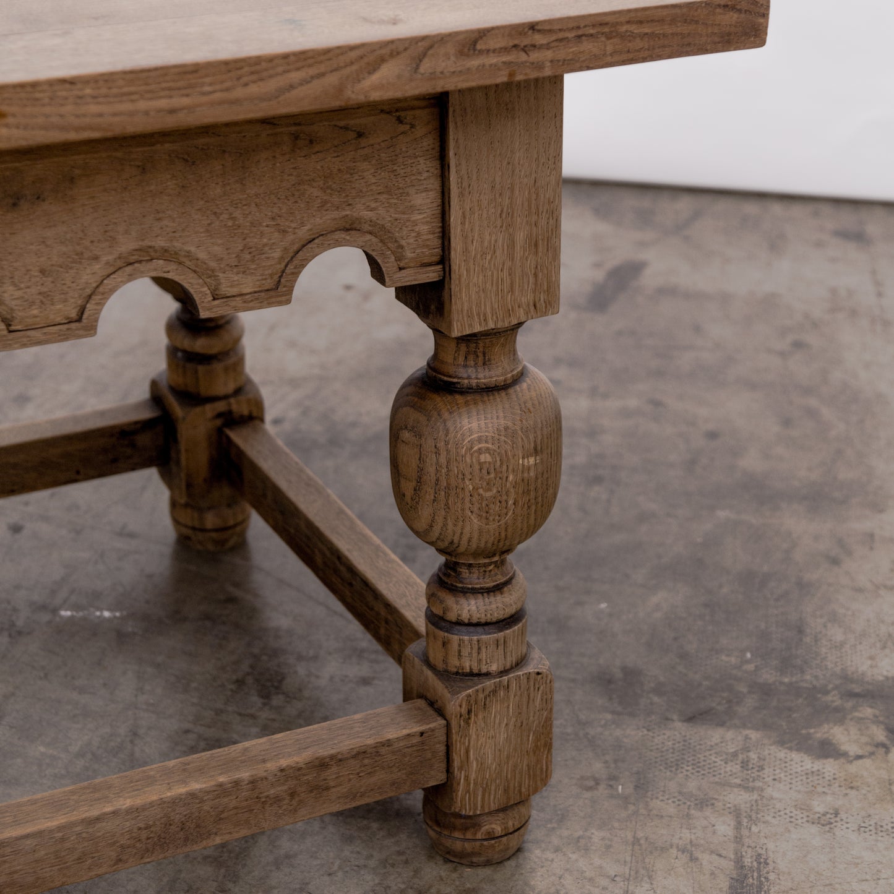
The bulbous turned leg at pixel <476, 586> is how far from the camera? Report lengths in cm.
I'd say 156.9 centimeters.
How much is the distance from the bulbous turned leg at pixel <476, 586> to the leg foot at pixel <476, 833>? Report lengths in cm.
Roughly 21.6 centimeters.
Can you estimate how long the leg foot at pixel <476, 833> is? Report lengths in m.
That's around 0.081 meters.
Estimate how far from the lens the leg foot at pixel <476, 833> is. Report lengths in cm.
I'd say 163.0 centimeters.
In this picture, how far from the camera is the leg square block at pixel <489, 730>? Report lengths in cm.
The leg square block at pixel <489, 730> sits about 158.7 centimeters away.
